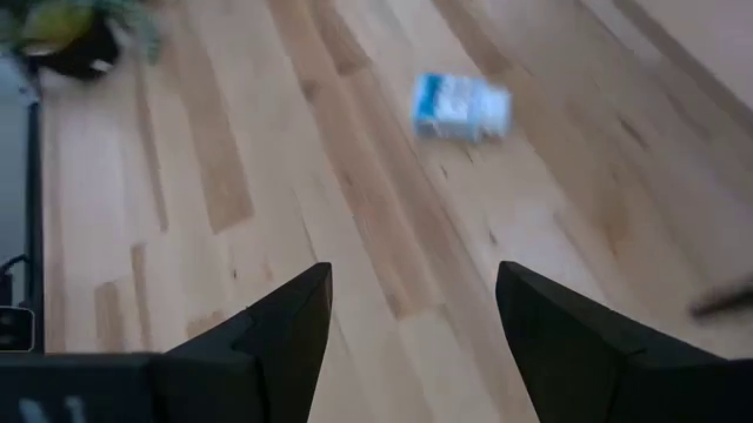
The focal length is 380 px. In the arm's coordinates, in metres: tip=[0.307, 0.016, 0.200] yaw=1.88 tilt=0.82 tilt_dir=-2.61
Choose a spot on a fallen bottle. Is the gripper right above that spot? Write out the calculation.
Fallen bottle: at (462, 106)
Where the gripper would land: (459, 351)
Offset right in the picture ≈ 0.022 m
Offset up in the picture ≈ 0.197 m
Picture right, in the arm's axes = (cos(yaw), sin(yaw)) = (cos(1.88), sin(1.88)) = (-0.304, 0.953)
Picture up, in the arm's axes = (-sin(yaw), cos(yaw)) = (-0.953, -0.304)
Move = offset right × picture right + offset up × picture up = 0.022 × (-0.304, 0.953) + 0.197 × (-0.953, -0.304) = (-0.194, -0.039) m
New position = tip + move = (0.307, 0.016) + (-0.194, -0.039) = (0.113, -0.023) m
Length of the move = √((-0.194)² + (-0.039)²) = 0.198 m
Lined up (within 0.02 m)? 0.198 ≥ 0.02, so no
